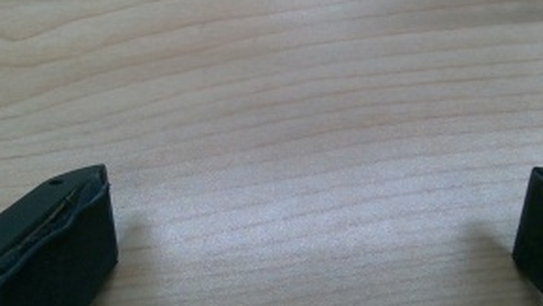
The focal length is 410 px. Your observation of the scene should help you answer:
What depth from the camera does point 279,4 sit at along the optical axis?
0.135 m

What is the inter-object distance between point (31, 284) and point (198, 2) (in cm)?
10.3

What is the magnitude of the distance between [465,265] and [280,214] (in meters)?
0.046

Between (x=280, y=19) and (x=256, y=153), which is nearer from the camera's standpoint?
(x=256, y=153)

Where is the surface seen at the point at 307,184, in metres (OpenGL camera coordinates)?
(0.009, -0.008, -0.106)

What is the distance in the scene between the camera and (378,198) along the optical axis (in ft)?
0.343

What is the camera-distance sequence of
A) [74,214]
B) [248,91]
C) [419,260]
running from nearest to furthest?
[74,214] < [419,260] < [248,91]

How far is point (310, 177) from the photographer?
107 millimetres

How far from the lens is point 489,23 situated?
13.3 centimetres

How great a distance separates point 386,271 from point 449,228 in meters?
0.020

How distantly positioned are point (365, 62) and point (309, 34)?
0.020m

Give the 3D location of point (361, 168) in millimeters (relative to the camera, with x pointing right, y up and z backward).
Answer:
(24, -4, -108)

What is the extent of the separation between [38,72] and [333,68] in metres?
0.087

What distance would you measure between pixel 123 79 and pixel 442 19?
10.2 centimetres

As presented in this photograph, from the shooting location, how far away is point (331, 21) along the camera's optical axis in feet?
0.433

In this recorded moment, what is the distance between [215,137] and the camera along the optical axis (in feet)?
0.367

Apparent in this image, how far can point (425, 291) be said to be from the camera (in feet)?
0.307

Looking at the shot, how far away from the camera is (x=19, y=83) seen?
119 mm

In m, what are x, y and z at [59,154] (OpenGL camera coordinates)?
(-0.057, -0.001, -0.109)

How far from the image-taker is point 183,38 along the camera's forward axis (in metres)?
0.128

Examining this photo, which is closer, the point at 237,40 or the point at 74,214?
the point at 74,214

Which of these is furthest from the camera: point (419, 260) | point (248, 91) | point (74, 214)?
point (248, 91)

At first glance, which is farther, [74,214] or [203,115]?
[203,115]
